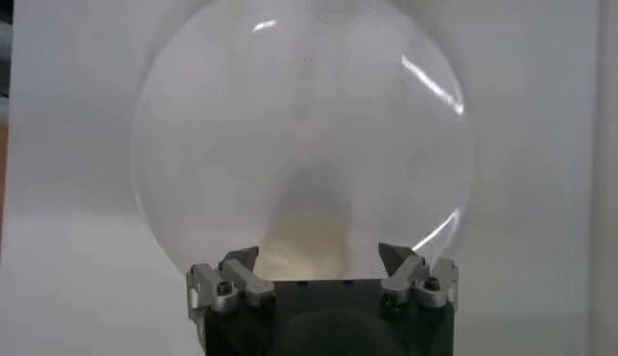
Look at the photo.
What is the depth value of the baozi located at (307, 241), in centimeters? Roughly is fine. 29 cm, roughly.
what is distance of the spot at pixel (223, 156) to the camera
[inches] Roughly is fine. The camera is 11 in from the spot at pixel (223, 156).
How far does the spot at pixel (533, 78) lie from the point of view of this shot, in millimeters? I'd estimate 324 mm.
